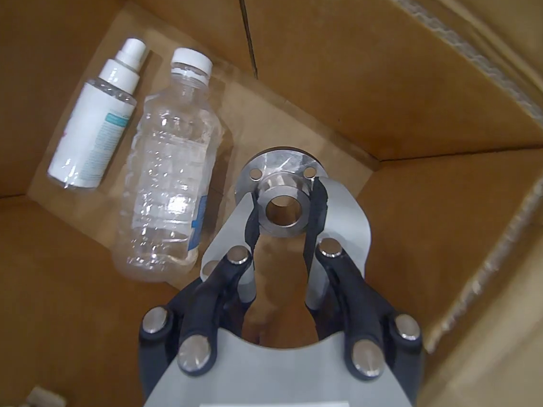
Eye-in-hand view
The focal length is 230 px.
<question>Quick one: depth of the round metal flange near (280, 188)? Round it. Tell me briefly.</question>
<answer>5 in.</answer>
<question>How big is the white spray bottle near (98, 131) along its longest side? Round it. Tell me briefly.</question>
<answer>It's 5 in long.</answer>
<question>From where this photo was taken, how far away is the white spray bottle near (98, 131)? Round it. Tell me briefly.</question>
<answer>Estimated at 7 in.</answer>
